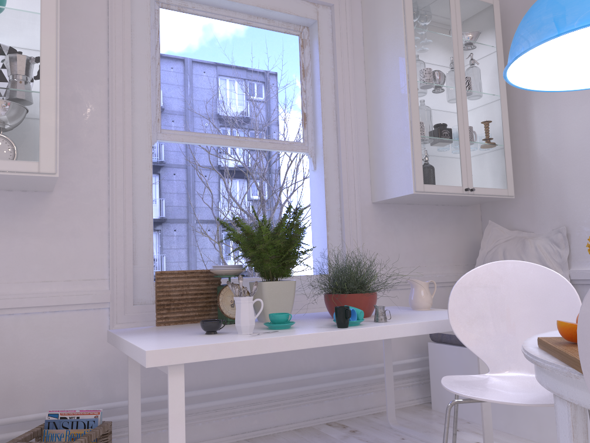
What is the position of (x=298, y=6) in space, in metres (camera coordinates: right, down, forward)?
(0.02, -1.31, 3.16)

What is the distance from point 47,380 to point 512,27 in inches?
135

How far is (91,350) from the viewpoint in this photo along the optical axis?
2.39 metres

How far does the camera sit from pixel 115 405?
92.6 inches

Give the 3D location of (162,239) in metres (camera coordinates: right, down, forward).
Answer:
(-1.51, 0.21, 5.93)

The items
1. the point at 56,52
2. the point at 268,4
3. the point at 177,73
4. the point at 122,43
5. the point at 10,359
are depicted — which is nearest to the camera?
the point at 56,52

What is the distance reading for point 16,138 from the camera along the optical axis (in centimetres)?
197

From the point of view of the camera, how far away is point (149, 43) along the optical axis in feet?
8.85

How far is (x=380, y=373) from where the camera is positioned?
3128 mm

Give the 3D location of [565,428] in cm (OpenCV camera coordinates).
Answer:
(56, 43, 108)

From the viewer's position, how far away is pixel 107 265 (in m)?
2.46

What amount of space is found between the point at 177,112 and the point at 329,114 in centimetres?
92

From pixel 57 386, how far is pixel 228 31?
2.09 metres

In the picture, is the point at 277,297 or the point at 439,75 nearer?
the point at 277,297

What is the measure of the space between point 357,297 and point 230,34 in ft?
5.80

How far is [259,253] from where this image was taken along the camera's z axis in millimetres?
2200

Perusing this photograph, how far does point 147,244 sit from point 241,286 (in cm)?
89

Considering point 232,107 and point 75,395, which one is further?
point 232,107

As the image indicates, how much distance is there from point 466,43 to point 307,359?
6.98ft

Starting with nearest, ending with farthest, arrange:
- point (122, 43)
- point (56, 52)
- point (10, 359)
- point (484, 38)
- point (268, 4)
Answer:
point (56, 52)
point (10, 359)
point (122, 43)
point (268, 4)
point (484, 38)

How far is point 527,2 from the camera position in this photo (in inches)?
132

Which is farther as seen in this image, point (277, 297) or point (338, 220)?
point (338, 220)

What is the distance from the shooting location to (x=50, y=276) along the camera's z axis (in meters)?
2.34
